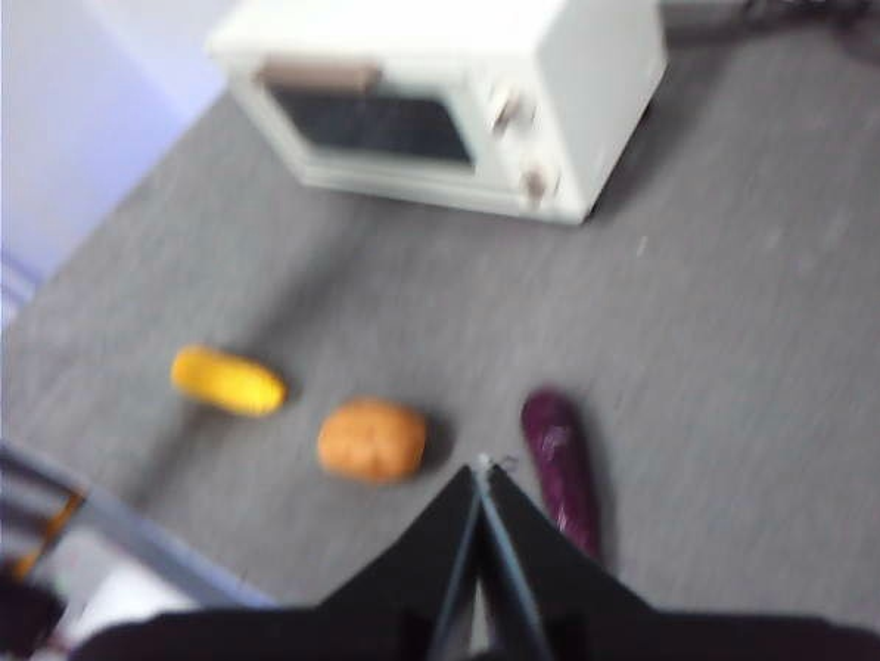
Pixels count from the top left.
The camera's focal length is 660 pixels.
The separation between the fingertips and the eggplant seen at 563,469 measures 33 centimetres.
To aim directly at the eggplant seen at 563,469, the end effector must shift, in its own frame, down.
